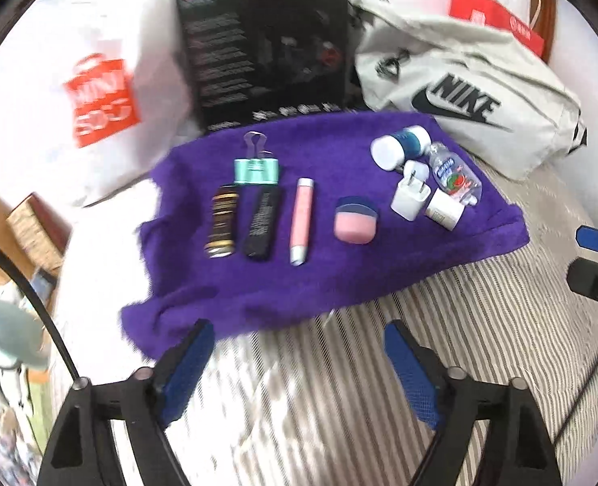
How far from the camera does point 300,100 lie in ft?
1.016

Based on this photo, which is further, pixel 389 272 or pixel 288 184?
pixel 288 184

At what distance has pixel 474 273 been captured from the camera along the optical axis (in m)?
0.186

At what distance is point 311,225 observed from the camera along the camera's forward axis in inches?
8.58

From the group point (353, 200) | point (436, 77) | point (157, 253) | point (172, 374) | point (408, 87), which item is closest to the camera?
point (172, 374)

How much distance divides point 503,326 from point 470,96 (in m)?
0.274

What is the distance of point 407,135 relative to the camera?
0.794ft

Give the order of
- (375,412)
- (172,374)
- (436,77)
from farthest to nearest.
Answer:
1. (436,77)
2. (375,412)
3. (172,374)

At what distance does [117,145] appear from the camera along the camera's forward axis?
0.215 meters

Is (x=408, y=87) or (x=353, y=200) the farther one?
(x=408, y=87)

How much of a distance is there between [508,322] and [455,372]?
163mm

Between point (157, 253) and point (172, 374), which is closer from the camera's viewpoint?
point (172, 374)

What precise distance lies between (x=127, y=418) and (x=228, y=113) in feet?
1.140

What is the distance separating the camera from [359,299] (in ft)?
0.562

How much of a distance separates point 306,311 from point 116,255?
0.711ft

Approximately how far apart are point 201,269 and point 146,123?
0.189m

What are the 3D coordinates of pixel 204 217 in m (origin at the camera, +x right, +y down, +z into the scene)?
(-0.092, -0.025, 0.230)

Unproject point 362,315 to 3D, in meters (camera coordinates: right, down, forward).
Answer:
(0.047, 0.054, 0.175)

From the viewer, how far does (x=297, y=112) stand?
0.325 m

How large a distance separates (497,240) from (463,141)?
0.607ft

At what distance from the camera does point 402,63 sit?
0.255m

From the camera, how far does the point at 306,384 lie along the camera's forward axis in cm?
14.9

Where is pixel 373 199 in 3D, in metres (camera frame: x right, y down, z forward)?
(0.073, -0.043, 0.234)
